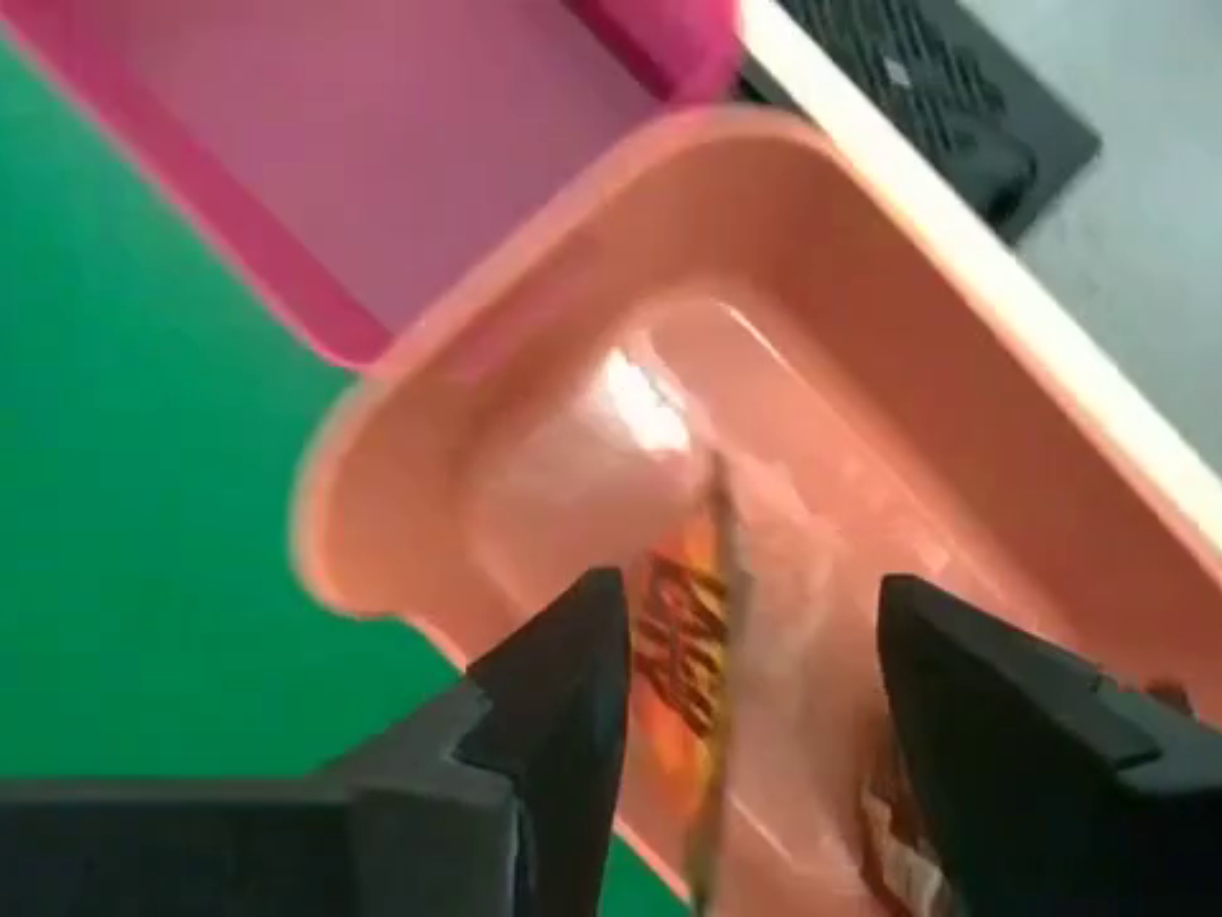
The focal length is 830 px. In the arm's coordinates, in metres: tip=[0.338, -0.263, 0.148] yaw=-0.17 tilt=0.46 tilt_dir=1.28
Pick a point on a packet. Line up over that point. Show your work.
Packet: pixel (696, 648)
Going straight down, the gripper lands at: (707, 580)
Gap right in the picture: about -0.003 m
Gap up in the picture: about -0.015 m
Picture right, in the arm's axes = (cos(yaw), sin(yaw)) = (cos(-0.17), sin(-0.17)) = (0.986, -0.169)
Picture up, in the arm's axes = (-sin(yaw), cos(yaw)) = (0.169, 0.986)
Move = gap right * picture right + gap up * picture up = -0.003 * (0.986, -0.169) + (-0.015) * (0.169, 0.986) = (-0.005, -0.014) m
Target = tip + move = (0.338, -0.263) + (-0.005, -0.014) = (0.333, -0.277) m
Distance to move = sqrt((-0.005)^2 + (-0.014)^2) = 0.015 m
Lined up before moving (within 0.02 m)? 0.015 < 0.02, so yes
